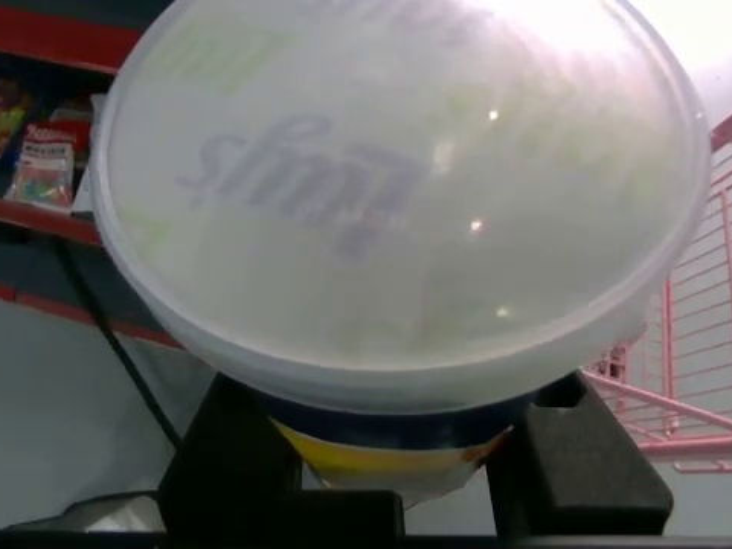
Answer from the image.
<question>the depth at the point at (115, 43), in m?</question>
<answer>0.424 m.</answer>
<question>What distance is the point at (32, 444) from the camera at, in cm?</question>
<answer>113.0 cm.</answer>
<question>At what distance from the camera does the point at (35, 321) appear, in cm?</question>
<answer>122.8 cm.</answer>
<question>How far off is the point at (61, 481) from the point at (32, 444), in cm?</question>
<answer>11.7 cm.</answer>
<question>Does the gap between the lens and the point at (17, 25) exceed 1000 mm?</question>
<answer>No.</answer>
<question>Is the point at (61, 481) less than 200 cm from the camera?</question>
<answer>Yes.</answer>
